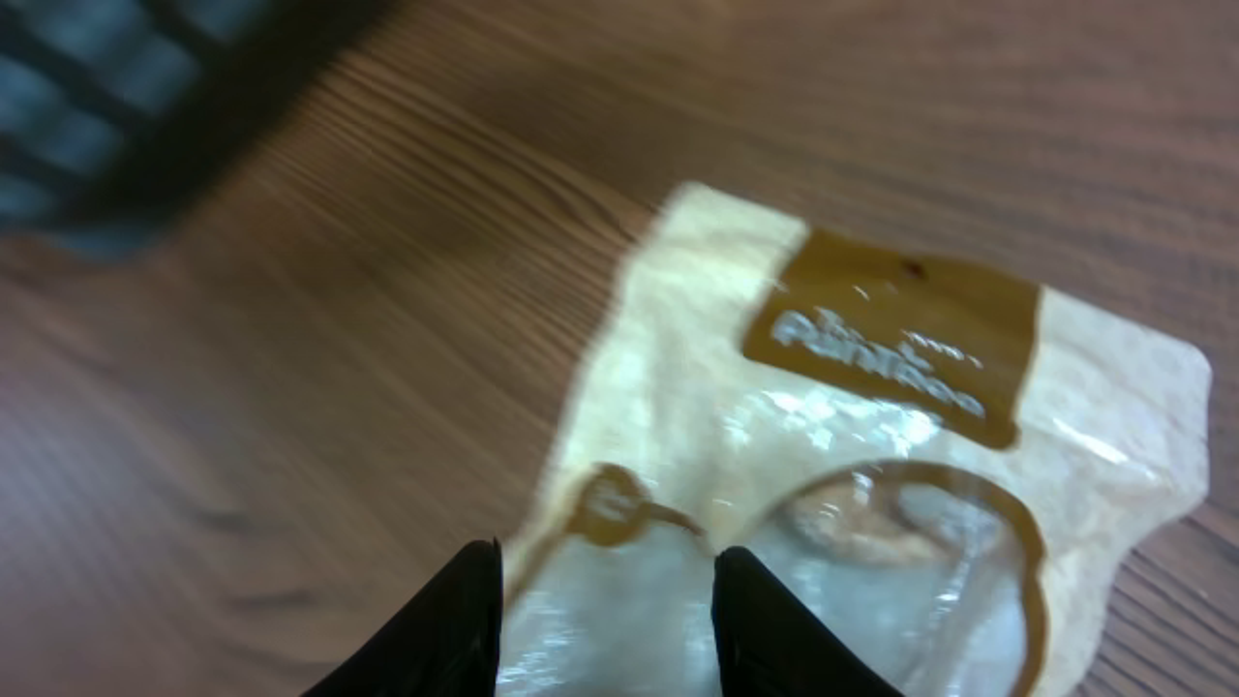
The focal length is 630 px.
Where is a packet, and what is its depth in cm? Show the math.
Pixel: (872, 413)
Edge pixels: (560, 428), (1111, 586)
Size in the image = √((1111 − 560)² + (586 − 428)²) = 573 px
Physical size ≈ 15.0 cm
Distance = focal length × physical size / size in the image = 630 × 15.0 / 573 = 16.5 cm
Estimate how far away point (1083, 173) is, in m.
0.197
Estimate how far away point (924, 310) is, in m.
0.179
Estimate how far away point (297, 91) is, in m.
0.274
